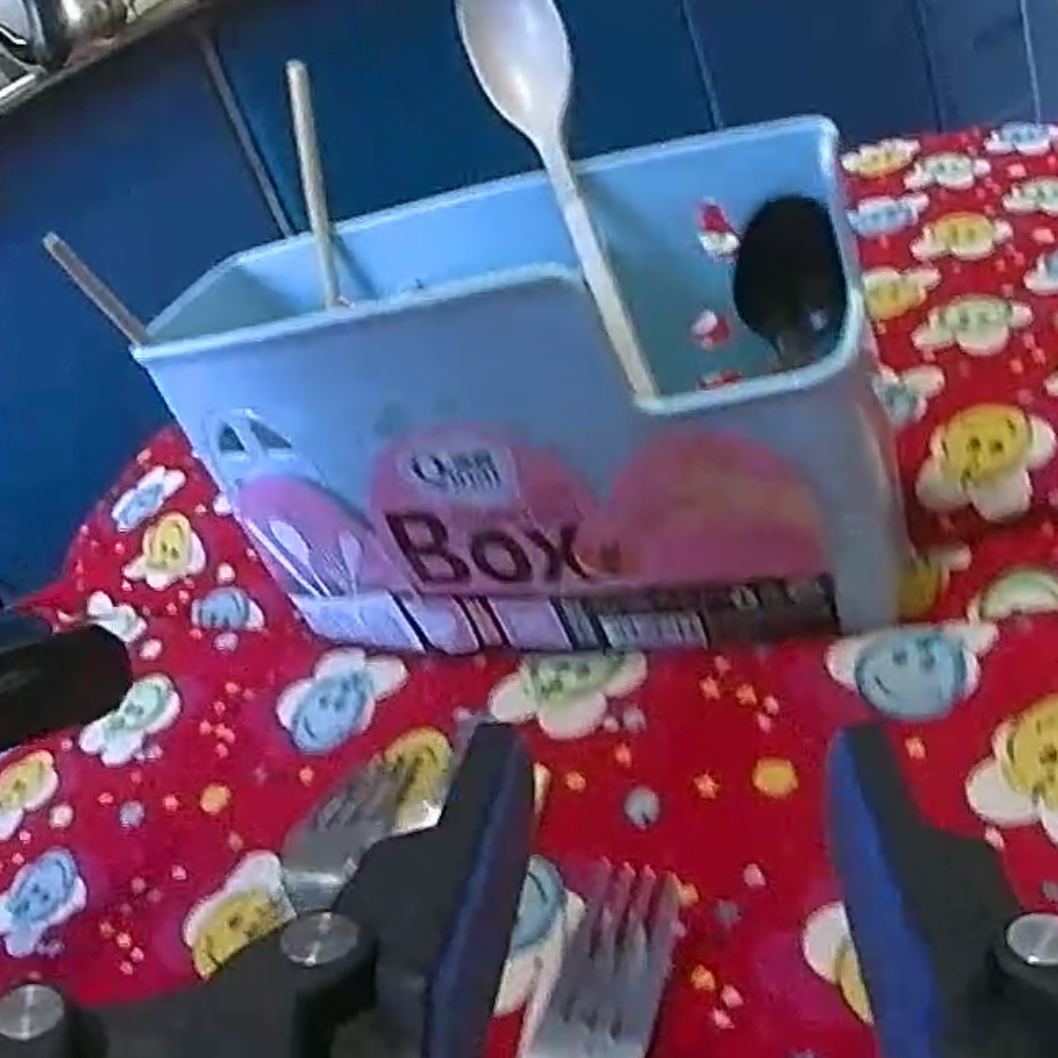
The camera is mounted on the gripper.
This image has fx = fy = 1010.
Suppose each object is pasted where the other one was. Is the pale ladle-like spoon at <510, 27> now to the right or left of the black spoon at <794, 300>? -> right
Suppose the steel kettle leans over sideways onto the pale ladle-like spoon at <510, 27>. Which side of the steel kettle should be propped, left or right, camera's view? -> right
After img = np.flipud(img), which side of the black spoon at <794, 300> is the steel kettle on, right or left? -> left
